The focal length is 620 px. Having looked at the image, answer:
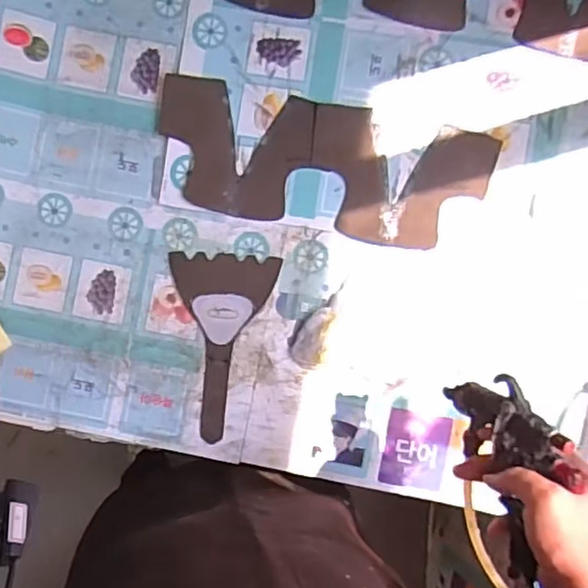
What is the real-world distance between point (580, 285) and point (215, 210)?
0.410 metres

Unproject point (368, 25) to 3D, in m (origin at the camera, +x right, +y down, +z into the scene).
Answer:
(0.077, -0.297, 0.762)

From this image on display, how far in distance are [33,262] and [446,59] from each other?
0.518 metres

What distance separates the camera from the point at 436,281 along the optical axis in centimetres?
73.9

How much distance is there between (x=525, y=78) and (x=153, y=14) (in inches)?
16.64

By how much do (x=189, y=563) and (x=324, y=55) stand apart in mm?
570

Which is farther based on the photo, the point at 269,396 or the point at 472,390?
the point at 269,396

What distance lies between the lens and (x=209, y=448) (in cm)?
68.0

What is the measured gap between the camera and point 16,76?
2.295 feet

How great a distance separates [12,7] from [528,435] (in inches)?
27.35

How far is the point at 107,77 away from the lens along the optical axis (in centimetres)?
72.1

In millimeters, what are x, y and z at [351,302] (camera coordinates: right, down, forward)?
(60, 13, 719)

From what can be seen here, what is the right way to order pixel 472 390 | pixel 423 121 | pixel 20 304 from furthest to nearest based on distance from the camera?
pixel 423 121, pixel 20 304, pixel 472 390

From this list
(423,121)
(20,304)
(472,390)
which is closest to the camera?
(472,390)

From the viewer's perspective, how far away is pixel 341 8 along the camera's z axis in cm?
75.9

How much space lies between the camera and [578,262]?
0.748 metres

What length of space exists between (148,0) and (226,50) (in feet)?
0.358

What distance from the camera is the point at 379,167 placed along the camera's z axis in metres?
0.742

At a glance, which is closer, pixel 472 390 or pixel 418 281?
pixel 472 390

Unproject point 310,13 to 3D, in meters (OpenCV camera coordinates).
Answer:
(0.012, -0.312, 0.756)

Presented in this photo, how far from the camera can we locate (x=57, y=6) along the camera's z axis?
723 millimetres

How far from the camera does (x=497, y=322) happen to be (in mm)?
736
